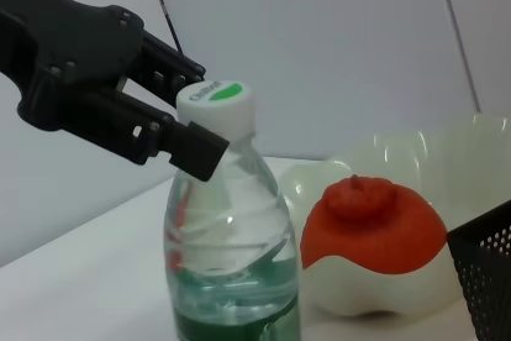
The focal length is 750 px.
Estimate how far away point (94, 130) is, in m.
0.301
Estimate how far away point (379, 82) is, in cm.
64.1
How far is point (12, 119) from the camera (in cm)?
82.2
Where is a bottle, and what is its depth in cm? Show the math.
Position in the image: (235, 319)
Edge pixels: (167, 275), (296, 265)
Size in the image = √((296 - 167)² + (275 - 265)²) = 129 px
True size ≈ 6.0 cm
Depth = focal length × true size / size in the image = 750 × 6.0 / 129 = 34.9 cm
